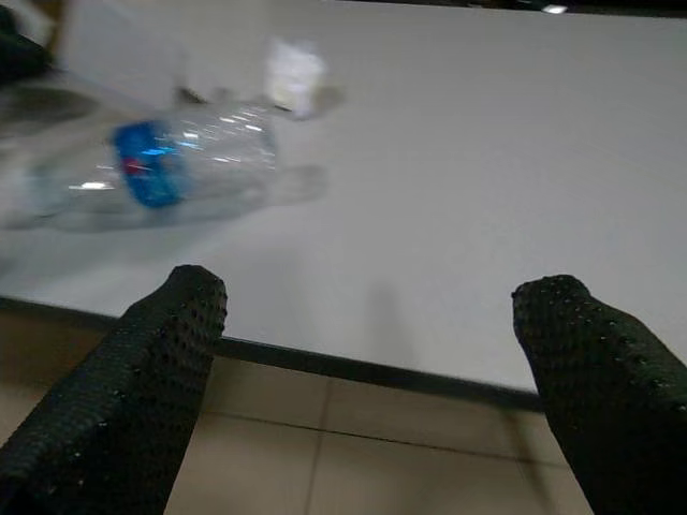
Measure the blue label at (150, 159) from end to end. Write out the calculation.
Physical size ≈ 4.9 cm
Endpoints: (139, 122), (164, 205)
Size in the image = √((164 − 139)² + (205 − 122)²) = 87 px
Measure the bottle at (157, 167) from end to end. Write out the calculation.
Physical size ≈ 16.3 cm
Endpoints: (24, 183), (275, 154)
Size in the image = √((275 − 24)² + (183 − 154)²) = 253 px
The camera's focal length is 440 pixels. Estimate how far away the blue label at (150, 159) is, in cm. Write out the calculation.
Distance = focal length × physical size ÷ size in the image = 440 × 4.9 ÷ 87 = 24.8 cm
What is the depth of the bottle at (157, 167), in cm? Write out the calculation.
Distance = focal length × physical size ÷ size in the image = 440 × 16.3 ÷ 253 = 28.3 cm
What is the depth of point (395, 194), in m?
0.278
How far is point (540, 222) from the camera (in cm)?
25.8
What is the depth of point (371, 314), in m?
0.209
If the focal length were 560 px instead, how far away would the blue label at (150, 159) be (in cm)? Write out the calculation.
Distance = focal length × physical size ÷ size in the image = 560 × 4.9 ÷ 87 = 31.5 cm
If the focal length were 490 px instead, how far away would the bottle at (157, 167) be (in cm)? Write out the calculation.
Distance = focal length × physical size ÷ size in the image = 490 × 16.3 ÷ 253 = 31.6 cm
